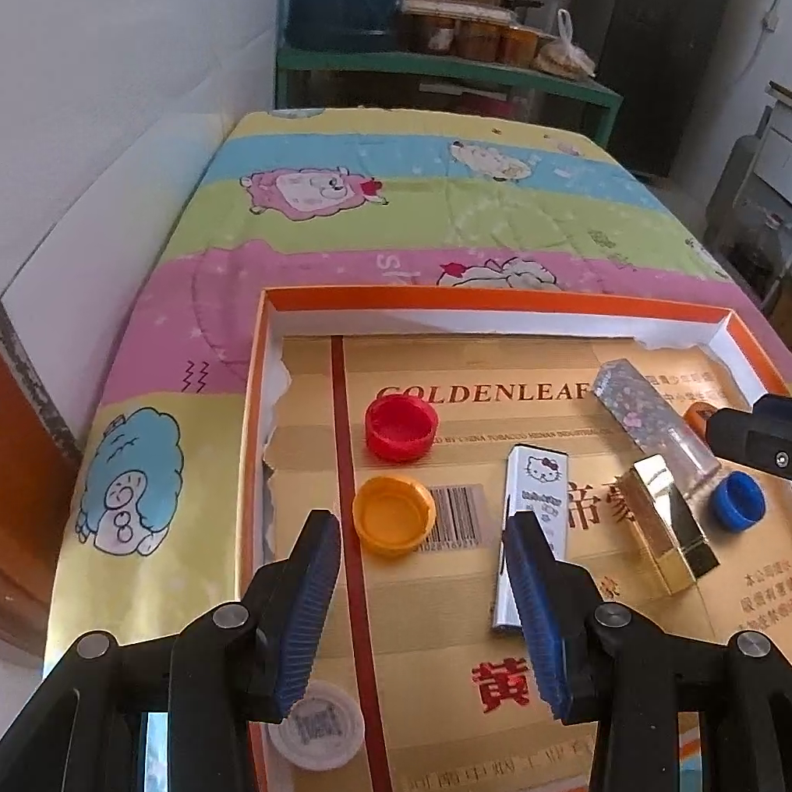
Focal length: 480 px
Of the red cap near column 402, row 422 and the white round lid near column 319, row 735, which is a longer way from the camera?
The red cap.

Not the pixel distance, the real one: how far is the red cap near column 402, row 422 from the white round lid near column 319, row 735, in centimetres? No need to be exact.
Straight line: 13 centimeters.

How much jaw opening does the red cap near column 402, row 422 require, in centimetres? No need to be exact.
It's about 3 centimeters across.

